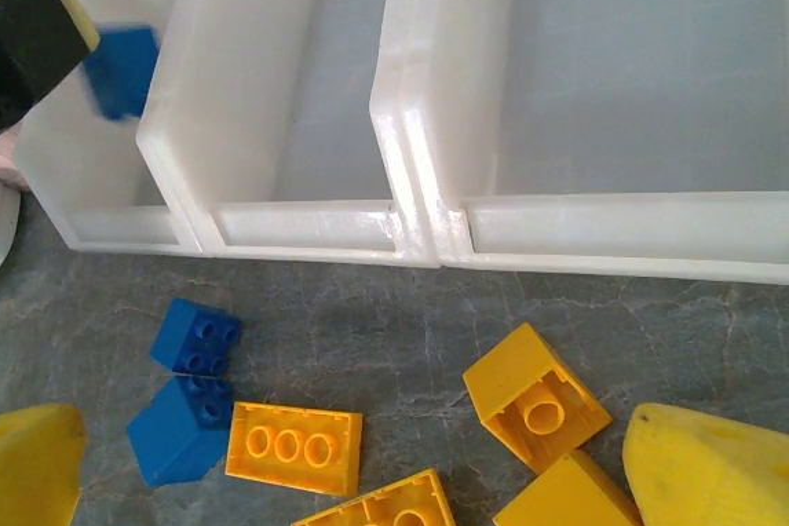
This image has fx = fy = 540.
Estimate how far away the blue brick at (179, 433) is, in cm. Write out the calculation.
Real size ≈ 5.0 cm
Endpoints: (179, 376), (179, 481)
Size in pixels = 481 − 376 = 105 px
Distance from the camera = focal length × real size ÷ size in pixels = 540 × 5.0 ÷ 105 = 25.7 cm
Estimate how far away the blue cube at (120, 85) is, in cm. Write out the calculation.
Real size ≈ 4.7 cm
Endpoints: (120, 28), (120, 120)
Size in pixels = 120 − 28 = 92 px
Distance from the camera = focal length × real size ÷ size in pixels = 540 × 4.7 ÷ 92 = 27.6 cm
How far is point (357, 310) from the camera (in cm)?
24.7
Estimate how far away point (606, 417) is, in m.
0.176
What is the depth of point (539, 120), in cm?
22.6
